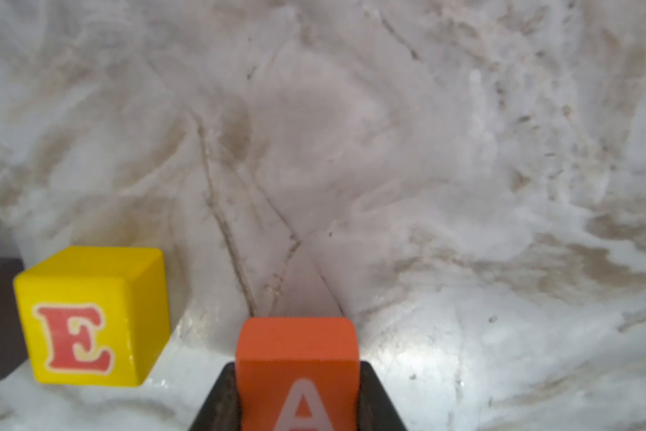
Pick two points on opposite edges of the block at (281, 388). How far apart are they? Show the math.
Physical size ≈ 2.9 cm
Endpoints: (238, 388), (357, 389)
Size in pixels = √((357 - 238)² + (389 - 388)²) = 119 px
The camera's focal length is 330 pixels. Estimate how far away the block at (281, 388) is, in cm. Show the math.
Depth = focal length × physical size / size in pixels = 330 × 2.9 / 119 = 8.0 cm
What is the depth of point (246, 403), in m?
0.084
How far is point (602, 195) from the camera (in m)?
0.089
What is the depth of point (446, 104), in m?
0.085
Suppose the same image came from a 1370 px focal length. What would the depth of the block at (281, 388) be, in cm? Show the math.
Depth = focal length × physical size / size in pixels = 1370 × 2.9 / 119 = 33.4 cm
